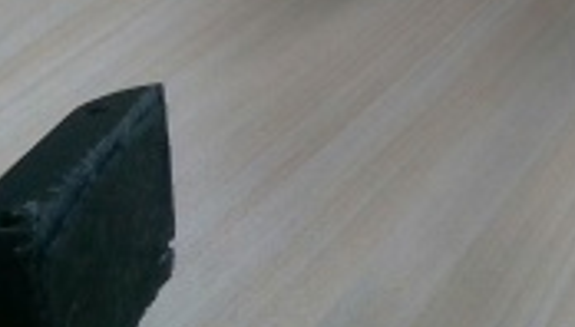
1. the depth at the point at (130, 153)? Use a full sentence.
The z-distance from the camera to the point at (130, 153) is 8.6 centimetres.
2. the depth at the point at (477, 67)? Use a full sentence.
The z-distance from the camera to the point at (477, 67) is 19.2 centimetres.
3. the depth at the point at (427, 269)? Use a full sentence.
The z-distance from the camera to the point at (427, 269) is 15.9 centimetres.
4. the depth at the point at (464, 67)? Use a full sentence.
The z-distance from the camera to the point at (464, 67) is 19.2 centimetres.
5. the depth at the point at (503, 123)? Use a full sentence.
The z-distance from the camera to the point at (503, 123) is 18.2 centimetres.
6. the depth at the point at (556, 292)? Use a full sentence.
The z-distance from the camera to the point at (556, 292) is 15.8 centimetres.
